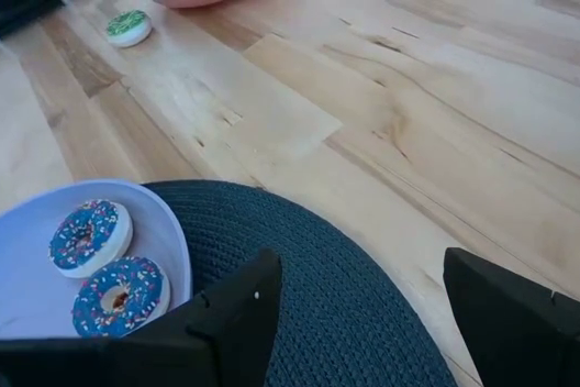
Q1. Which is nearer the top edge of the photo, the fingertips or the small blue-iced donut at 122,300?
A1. the fingertips

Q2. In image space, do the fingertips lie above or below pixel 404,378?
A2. above

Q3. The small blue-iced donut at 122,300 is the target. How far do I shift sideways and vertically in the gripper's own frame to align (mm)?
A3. left 116 / down 56

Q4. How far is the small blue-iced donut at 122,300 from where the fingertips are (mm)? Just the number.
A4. 141

